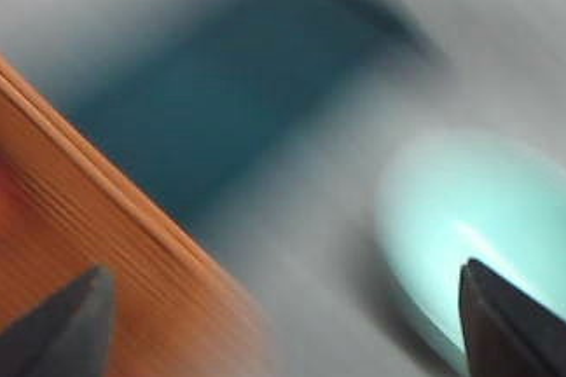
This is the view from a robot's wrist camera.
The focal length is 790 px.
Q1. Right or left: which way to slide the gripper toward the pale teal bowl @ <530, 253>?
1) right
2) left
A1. 1

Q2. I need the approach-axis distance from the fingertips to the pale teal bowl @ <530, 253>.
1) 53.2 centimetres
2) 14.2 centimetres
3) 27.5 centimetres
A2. 3

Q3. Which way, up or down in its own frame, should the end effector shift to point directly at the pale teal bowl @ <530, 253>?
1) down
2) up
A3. 1

